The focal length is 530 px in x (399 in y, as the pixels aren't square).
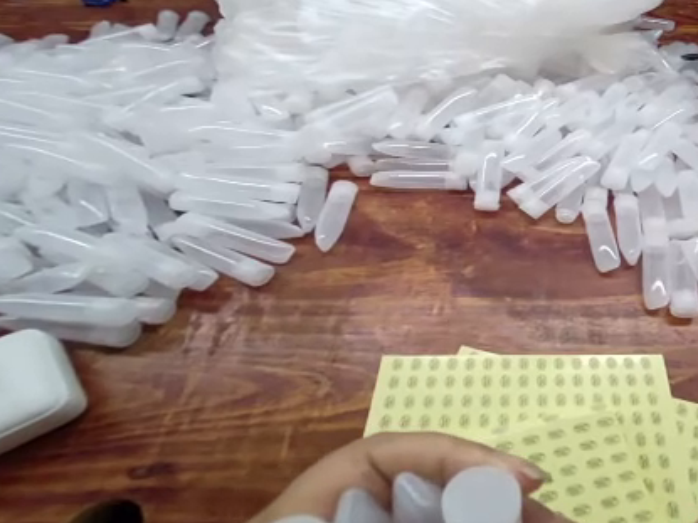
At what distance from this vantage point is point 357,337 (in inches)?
13.48

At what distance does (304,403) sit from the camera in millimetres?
325

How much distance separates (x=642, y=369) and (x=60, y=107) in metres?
0.499

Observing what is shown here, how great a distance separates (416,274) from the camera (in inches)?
14.26

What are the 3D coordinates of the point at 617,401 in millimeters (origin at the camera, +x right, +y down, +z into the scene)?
(143, 103, 276)

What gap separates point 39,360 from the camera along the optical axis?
0.350 metres

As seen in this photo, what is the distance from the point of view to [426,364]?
1.047ft

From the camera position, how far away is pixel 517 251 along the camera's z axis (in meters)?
0.355

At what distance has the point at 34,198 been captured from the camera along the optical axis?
441 millimetres

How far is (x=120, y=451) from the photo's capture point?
0.338 metres

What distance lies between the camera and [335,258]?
38.6 centimetres

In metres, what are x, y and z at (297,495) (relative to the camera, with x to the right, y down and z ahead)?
(-0.008, 0.076, 0.161)

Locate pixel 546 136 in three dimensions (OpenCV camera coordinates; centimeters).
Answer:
(15.0, -12.9, 38.4)
